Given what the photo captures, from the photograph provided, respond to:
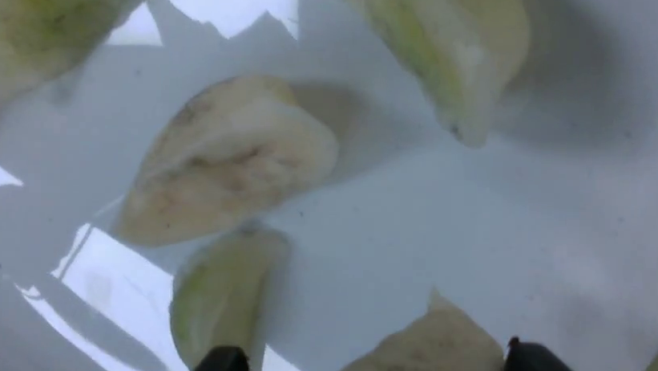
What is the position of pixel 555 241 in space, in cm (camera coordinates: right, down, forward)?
(5.0, 1.2, 16.0)

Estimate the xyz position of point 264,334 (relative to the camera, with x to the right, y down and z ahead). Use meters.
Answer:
(-0.017, 0.039, 0.191)

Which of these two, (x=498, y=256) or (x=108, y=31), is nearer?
(x=498, y=256)

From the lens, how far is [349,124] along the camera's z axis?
0.174 meters

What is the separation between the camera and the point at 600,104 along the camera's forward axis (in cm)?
15.1

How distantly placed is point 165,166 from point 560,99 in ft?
0.298

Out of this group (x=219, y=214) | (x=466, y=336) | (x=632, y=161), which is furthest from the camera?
(x=219, y=214)

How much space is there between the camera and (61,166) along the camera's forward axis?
0.207 metres

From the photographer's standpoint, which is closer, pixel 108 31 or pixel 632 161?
pixel 632 161

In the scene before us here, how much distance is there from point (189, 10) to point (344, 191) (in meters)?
0.059

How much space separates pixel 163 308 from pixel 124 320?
0.015 metres

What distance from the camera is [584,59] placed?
15.1 cm

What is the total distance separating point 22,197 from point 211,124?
0.079 m

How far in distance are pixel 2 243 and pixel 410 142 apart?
0.131m

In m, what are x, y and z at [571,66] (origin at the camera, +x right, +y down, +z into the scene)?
(0.051, -0.025, 0.152)

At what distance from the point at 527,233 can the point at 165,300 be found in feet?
0.335

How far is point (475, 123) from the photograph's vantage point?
0.144 m

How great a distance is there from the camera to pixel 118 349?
8.43 inches

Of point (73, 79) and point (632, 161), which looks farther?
point (73, 79)

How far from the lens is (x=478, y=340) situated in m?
0.126

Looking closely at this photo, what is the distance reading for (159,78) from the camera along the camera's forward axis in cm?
19.1

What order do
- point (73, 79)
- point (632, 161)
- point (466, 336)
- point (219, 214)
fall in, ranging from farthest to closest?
point (73, 79)
point (219, 214)
point (632, 161)
point (466, 336)

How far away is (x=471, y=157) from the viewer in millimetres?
164
